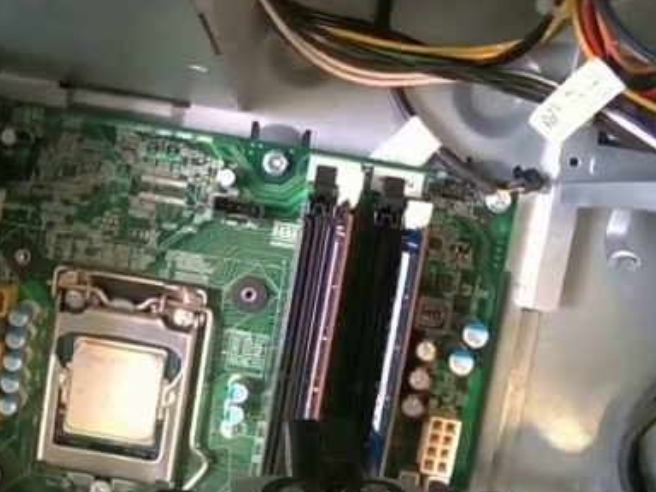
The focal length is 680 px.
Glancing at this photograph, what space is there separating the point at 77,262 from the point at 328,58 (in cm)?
10.3

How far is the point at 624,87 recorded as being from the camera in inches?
7.67

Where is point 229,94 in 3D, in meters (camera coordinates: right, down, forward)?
(-0.027, -0.042, 0.184)

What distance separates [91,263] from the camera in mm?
214

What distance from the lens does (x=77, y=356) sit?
0.697ft

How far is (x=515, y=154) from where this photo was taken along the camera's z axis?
0.23 m

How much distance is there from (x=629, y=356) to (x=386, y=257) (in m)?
0.10

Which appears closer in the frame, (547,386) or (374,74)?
(374,74)

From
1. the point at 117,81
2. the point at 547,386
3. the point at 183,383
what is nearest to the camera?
the point at 117,81

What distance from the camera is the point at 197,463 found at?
0.22m

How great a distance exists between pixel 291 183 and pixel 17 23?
4.19 inches

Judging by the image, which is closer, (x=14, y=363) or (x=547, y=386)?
(x=14, y=363)

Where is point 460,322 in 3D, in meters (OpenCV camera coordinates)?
(0.042, 0.024, 0.222)

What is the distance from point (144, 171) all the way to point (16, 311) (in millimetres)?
61

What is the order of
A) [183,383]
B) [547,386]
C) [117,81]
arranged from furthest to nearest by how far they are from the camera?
[547,386] → [183,383] → [117,81]

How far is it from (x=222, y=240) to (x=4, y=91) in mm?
88

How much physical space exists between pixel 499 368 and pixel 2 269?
0.561 ft

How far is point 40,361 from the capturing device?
0.21 m

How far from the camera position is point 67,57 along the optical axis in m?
0.16

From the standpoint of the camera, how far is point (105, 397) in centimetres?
21.4

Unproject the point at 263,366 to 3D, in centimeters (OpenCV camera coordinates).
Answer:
(-2.1, 4.0, 22.2)

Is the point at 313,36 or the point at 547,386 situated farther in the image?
the point at 547,386

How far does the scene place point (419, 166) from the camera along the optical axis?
222mm
